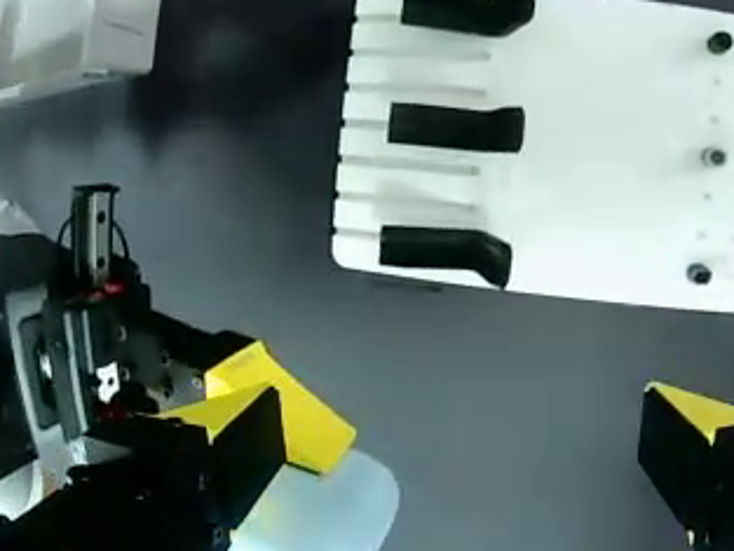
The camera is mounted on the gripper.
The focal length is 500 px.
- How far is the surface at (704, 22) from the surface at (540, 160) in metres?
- Between the surface at (704, 22) and the surface at (540, 160), the distance is 0.118 m.
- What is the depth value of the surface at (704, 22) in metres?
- From the lens, the surface at (704, 22) is about 0.184 m away.
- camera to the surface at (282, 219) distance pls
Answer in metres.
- By my estimate, the surface at (282, 219) is 0.302 m from the camera.
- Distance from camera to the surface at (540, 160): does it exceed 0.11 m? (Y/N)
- Y
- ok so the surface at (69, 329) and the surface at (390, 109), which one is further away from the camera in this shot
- Checking the surface at (69, 329) against the surface at (390, 109), the farther from the camera turns out to be the surface at (390, 109).
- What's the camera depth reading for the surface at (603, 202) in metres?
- The z-distance from the camera to the surface at (603, 202) is 0.225 m.
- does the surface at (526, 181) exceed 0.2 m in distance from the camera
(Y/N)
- Y
